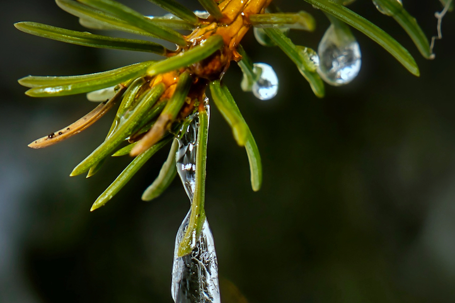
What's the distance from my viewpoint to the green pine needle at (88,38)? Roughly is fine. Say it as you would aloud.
six centimetres

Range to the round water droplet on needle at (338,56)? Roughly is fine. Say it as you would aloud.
six centimetres

